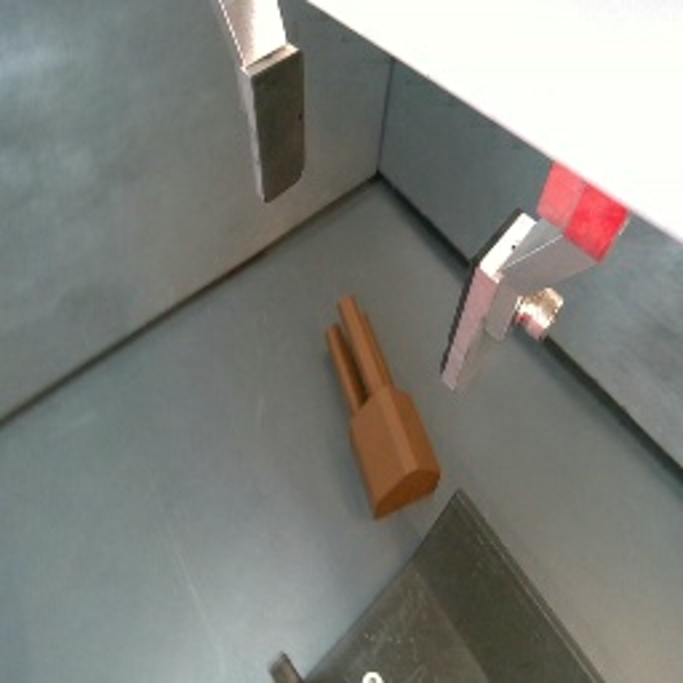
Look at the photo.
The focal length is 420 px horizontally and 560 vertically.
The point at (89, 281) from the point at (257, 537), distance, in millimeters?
175 mm.
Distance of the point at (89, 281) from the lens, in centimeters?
28.4 cm.
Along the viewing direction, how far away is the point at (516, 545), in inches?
9.0 in.
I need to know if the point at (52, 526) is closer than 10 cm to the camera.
No.
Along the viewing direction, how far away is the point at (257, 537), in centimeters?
23.6 cm.
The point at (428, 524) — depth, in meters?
0.236 m.
